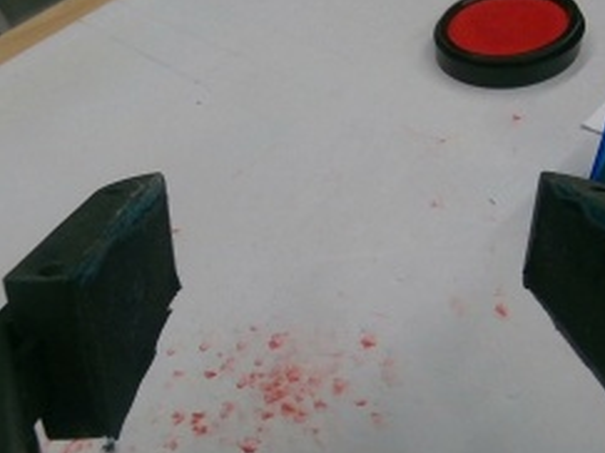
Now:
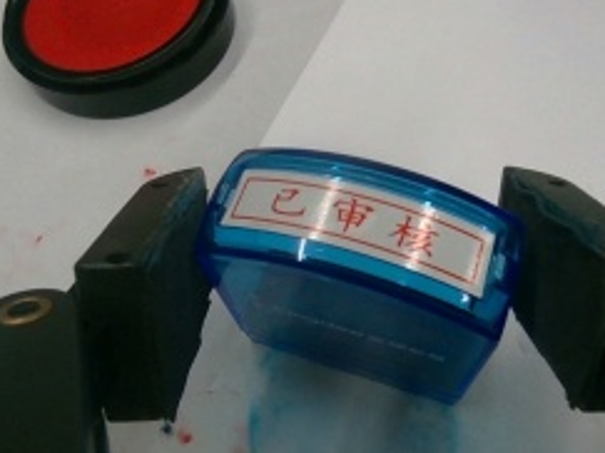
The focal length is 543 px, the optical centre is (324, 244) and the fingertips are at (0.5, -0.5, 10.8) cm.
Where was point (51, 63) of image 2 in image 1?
[464, 47]
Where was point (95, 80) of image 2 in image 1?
[493, 59]
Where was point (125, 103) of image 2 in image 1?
[506, 78]
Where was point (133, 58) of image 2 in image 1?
[518, 52]
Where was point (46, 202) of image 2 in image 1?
[447, 124]
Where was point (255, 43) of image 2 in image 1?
[594, 59]
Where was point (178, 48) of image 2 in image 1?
[549, 50]
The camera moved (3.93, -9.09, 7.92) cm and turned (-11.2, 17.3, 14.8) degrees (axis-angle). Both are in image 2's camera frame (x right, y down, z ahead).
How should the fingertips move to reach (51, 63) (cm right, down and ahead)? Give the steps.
Same point in image 1: (464, 47)
Lens distortion: small
Corrected for the turn = (464, 47) rotated by (11.2, -17.3, -14.8) degrees = (230, -90)
Shift in x = 230 - 51 = 179 px
Pixels from centre = 230 - 324 = -94 px
Depth = (focal length * move right - pixels from centre * move ahead) / shift = (543 * 3.93 - (-94) * 7.92) / 179 = (2133.99 - (-744.48)) / 179 = 2878.47 / 179 = 16.1 cm
Right of the camera = (x - centre x) * depth / focal length = (51 - 324) * 16.1 / 543 = -8.1 cm
Down from the camera = (y - centre y) * depth / focal length = (63 - 244) * 16.1 / 543 = -5.4 cm
Offset = (right, down, depth) - fingertips = (-8.1, -5.4, 16.1) - (0.5, -0.5, 10.8) = (-8.6, -4.9, 5.3) cm
Between the fingers? no
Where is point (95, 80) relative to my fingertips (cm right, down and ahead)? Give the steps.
Same point in image 1: (493, 59)
Lens distortion: small
Corrected for the turn = (493, 59) rotated by (11.2, -17.3, -14.8) degrees = (263, -79)
Shift in x = 263 - 95 = 168 px
Pixels from centre = 263 - 324 = -61 px
Depth = (focal length * move right - pixels from centre * move ahead) / shift = (543 * 3.93 - (-61) * 7.92) / 168 = (2133.99 - (-483.12)) / 168 = 2617.11 / 168 = 15.6 cm
Right of the camera = (x - centre x) * depth / focal length = (95 - 324) * 15.6 / 543 = -6.6 cm
Down from the camera = (y - centre y) * depth / focal length = (80 - 244) * 15.6 / 543 = -4.7 cm
Offset = (right, down, depth) - fingertips = (-6.6, -4.7, 15.6) - (0.5, -0.5, 10.8) = (-7.1, -4.2, 4.8) cm
Between the fingers? no
